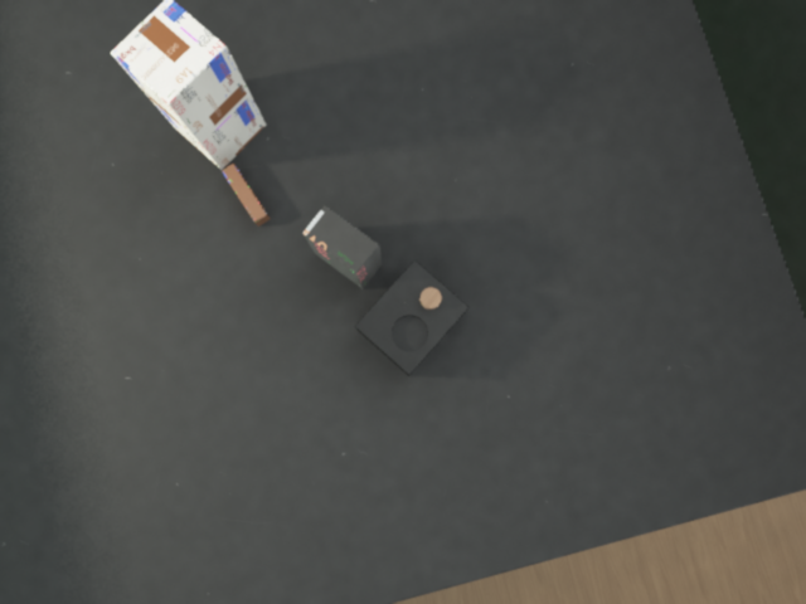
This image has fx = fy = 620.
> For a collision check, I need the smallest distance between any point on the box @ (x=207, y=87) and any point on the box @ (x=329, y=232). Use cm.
11.3
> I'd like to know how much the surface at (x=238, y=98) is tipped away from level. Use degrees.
90
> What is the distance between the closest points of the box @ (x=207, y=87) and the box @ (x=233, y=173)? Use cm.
0.7
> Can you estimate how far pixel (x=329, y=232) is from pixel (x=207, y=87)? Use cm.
13.7
